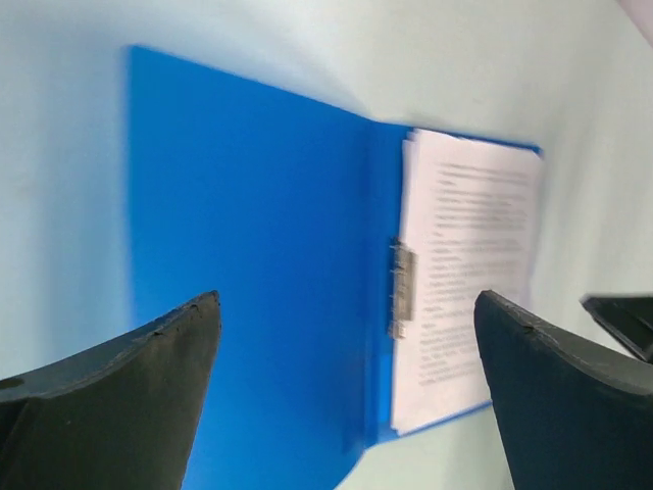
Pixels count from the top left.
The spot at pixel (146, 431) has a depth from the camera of 0.097 meters.
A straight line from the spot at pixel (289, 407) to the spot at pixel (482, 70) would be 0.386 meters long.
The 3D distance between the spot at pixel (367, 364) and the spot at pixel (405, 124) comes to 0.231 meters.
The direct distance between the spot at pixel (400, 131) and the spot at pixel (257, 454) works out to 0.310 meters.
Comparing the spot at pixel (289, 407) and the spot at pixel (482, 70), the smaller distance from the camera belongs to the spot at pixel (289, 407).
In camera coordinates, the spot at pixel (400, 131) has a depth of 0.406 meters.
